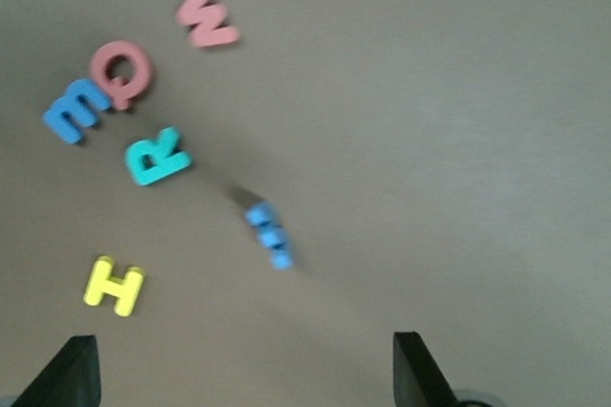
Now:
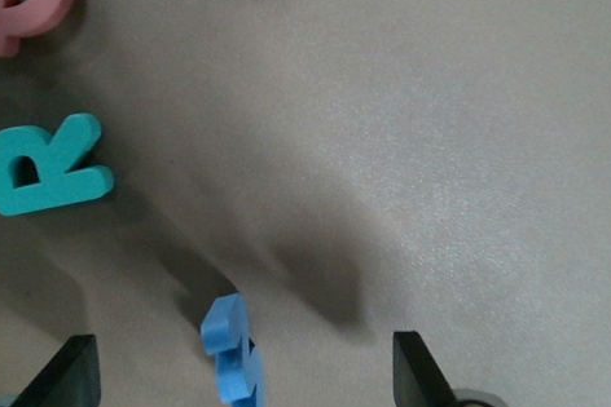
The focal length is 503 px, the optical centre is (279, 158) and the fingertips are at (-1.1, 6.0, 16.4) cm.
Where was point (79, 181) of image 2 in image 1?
[174, 161]
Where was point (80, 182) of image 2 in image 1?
[175, 161]
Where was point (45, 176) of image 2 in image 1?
[158, 162]
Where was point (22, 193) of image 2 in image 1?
[148, 172]
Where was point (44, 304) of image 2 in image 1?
[170, 227]
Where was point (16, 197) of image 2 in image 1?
[145, 175]
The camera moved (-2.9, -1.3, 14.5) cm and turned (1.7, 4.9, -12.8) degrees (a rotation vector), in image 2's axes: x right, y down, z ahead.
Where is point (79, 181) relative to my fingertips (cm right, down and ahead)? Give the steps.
Same point in image 1: (174, 161)
Lens distortion: small
Without the rotation = (174, 161) rotated by (-1.7, -4.9, 12.8) degrees = (129, 147)
Disparity in x = 129 - 79 = 50 px
Pixels from centre = 129 - 279 = -150 px
Depth = (focal length * move right - pixels from centre * move ahead) / disparity = (503 * (-2.9) - (-150) * 14.5) / 50 = (-1458.7 - (-2175)) / 50 = 716.3 / 50 = 14.3 cm
Right of the camera = (x - centre x) * depth / focal length = (79 - 279) * 14.3 / 503 = -5.7 cm
Down from the camera = (y - centre y) * depth / focal length = (181 - 158) * 14.3 / 503 = 0.7 cm
From the fingertips = (right, down, depth) - fingertips = (-5.7, 0.7, 14.3) - (-1.1, 6.0, 16.4) = (-4.6, -5.3, -2.1) cm
Would closing now pinch that exact spot? no
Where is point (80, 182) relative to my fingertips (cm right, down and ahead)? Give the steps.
Same point in image 1: (175, 161)
Lens distortion: small
Without the rotation = (175, 161) rotated by (-1.7, -4.9, 12.8) degrees = (130, 148)
Disparity in x = 130 - 80 = 50 px
Pixels from centre = 130 - 279 = -149 px
Depth = (focal length * move right - pixels from centre * move ahead) / disparity = (503 * (-2.9) - (-149) * 14.5) / 50 = (-1458.7 - (-2160.5)) / 50 = 701.8 / 50 = 14.0 cm
Right of the camera = (x - centre x) * depth / focal length = (80 - 279) * 14.0 / 503 = -5.5 cm
Down from the camera = (y - centre y) * depth / focal length = (182 - 158) * 14.0 / 503 = 0.7 cm
From the fingertips = (right, down, depth) - fingertips = (-5.5, 0.7, 14.0) - (-1.1, 6.0, 16.4) = (-4.4, -5.3, -2.4) cm
Would closing now pinch that exact spot? no
